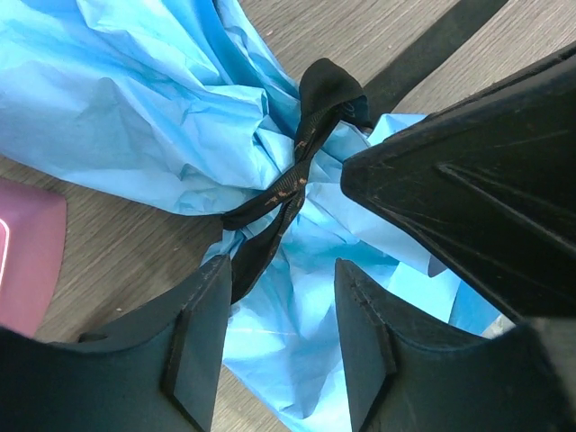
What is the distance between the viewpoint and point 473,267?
4.09 inches

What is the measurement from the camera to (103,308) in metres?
0.21

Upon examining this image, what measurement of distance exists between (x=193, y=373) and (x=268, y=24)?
203 mm

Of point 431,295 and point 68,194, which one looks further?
point 68,194

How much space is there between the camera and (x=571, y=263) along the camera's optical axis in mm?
88

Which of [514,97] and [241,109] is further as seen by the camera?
[241,109]

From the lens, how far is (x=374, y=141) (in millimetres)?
204

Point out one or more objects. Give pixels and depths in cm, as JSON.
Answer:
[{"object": "knotted black ribbon", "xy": [302, 162], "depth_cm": 15.8}, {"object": "pink case", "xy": [5, 244], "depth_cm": 13.6}, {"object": "table", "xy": [131, 261], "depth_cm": 21.4}]

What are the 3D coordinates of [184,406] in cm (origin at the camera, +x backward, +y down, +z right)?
(-8.2, 4.1, -2.2)

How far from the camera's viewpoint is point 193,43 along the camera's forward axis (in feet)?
0.47

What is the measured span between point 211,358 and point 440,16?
272 millimetres

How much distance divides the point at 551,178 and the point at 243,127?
100 millimetres

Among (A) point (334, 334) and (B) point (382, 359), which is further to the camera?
(A) point (334, 334)

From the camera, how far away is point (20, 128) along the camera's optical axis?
13.9cm

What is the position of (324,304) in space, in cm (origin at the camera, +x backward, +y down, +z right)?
(-17.3, 3.9, 1.6)

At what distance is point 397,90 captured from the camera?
0.863ft

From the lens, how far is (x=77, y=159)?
0.515 ft

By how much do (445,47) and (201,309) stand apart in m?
0.26
